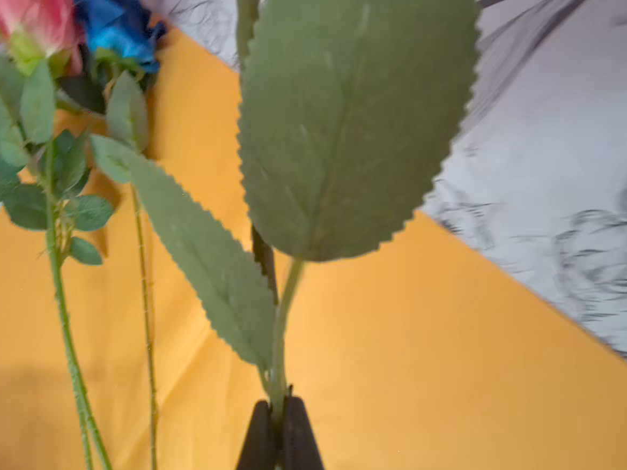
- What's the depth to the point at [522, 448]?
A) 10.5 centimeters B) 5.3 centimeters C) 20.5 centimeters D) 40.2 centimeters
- C
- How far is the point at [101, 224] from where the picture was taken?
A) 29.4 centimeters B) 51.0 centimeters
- A
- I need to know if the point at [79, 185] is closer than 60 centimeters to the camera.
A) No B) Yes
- B
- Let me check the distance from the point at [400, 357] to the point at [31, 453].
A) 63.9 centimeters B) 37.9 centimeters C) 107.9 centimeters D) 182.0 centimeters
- B
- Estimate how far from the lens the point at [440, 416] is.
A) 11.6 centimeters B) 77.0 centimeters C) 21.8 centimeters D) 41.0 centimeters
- C
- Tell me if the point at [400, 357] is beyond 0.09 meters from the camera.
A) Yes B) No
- A
